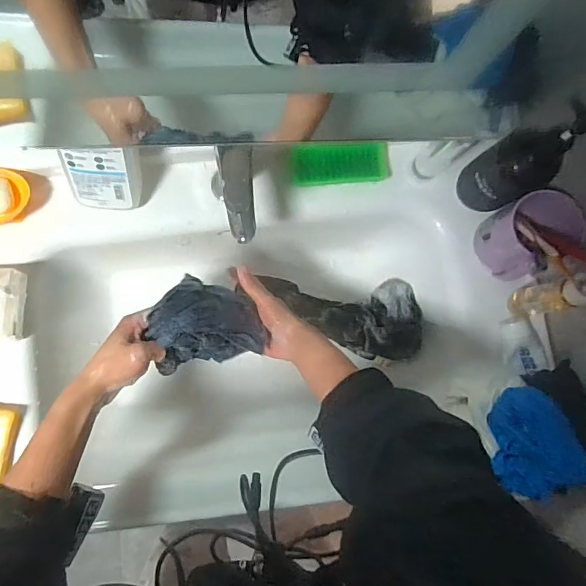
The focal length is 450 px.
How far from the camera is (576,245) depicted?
0.592 metres

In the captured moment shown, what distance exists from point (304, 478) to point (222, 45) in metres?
0.646

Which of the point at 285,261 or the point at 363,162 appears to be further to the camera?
the point at 285,261

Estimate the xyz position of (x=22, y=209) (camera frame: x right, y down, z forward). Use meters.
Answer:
(-0.361, -0.112, 0.547)

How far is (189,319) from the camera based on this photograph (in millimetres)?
481

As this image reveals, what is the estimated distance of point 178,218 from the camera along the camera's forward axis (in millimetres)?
622

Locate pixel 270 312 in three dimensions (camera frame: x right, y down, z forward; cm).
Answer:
(-3.2, 2.2, 55.1)

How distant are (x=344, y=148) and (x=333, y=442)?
0.382 metres

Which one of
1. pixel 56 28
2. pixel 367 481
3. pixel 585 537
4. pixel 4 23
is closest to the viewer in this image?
pixel 367 481

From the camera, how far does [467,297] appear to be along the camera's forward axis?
66.6 centimetres

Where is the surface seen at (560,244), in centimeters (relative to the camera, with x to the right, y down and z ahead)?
(31.9, -6.1, 60.7)

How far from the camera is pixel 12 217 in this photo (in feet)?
1.779

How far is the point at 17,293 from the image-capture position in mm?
524

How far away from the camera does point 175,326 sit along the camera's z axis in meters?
0.474

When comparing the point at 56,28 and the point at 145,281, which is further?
the point at 145,281

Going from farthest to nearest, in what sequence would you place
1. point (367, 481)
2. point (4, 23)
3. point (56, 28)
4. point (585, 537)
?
point (585, 537), point (4, 23), point (56, 28), point (367, 481)

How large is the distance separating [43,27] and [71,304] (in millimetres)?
367

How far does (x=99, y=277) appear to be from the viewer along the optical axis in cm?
66.9

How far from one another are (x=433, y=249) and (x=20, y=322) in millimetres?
574

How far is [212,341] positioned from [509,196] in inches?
15.89

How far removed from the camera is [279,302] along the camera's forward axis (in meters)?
0.552

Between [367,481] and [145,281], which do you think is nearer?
[367,481]

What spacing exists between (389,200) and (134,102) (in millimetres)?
403
